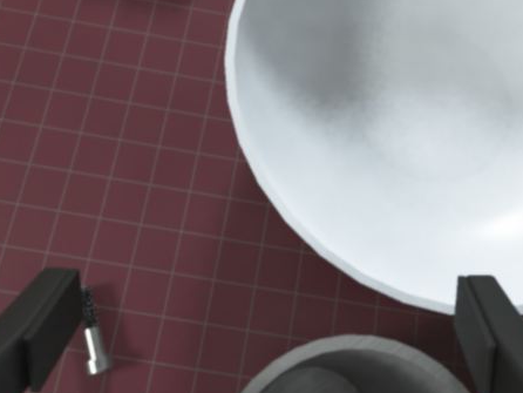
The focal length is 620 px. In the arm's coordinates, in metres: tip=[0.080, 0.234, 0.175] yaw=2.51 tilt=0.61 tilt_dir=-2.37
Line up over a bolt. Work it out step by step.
Bolt: at (94, 337)
Going straight down, the gripper lands at: (256, 302)
Offset right in the image ~ -0.056 m
Offset up in the image ~ -0.013 m
Image right, in the arm's axes = (cos(yaw), sin(yaw)) = (cos(2.51), sin(2.51)) = (-0.807, 0.590)
Image up, in the arm's axes = (-sin(yaw), cos(yaw)) = (-0.590, -0.807)
Move = offset right * image right + offset up * image up = -0.056 * (-0.807, 0.590) + (-0.013) * (-0.590, -0.807) = (0.053, -0.023) m
Target = tip + move = (0.080, 0.234) + (0.053, -0.023) = (0.133, 0.211) m
Distance to move = sqrt(0.053**2 + (-0.023)**2) = 0.058 m
Already lined up (within 0.02 m)? 0.058 >= 0.02, so no
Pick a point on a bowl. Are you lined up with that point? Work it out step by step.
Bowl: at (460, 88)
Going straight down, the gripper lands at: (256, 302)
Offset right in the image ~ 0.084 m
Offset up in the image ~ 0.087 m
Image right, in the arm's axes = (cos(yaw), sin(yaw)) = (cos(2.51), sin(2.51)) = (-0.807, 0.590)
Image up, in the arm's axes = (-sin(yaw), cos(yaw)) = (-0.590, -0.807)
Move = offset right * image right + offset up * image up = 0.084 * (-0.807, 0.590) + 0.087 * (-0.590, -0.807) = (-0.119, -0.021) m
Target = tip + move = (0.080, 0.234) + (-0.119, -0.021) = (-0.039, 0.213) m
Distance to move = sqrt((-0.119)**2 + (-0.021)**2) = 0.121 m
Lined up (within 0.02 m)? 0.121 >= 0.02, so no
